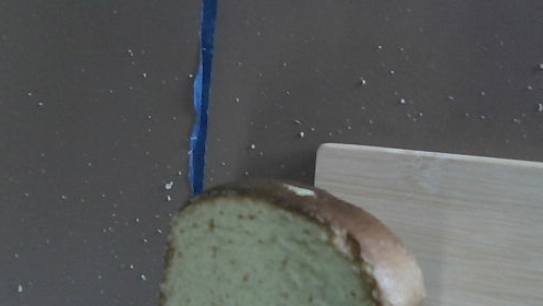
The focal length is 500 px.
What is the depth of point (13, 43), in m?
0.346
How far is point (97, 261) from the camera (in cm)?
31.8
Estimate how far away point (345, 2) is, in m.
0.245
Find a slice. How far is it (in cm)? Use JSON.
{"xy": [290, 291], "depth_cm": 14.6}
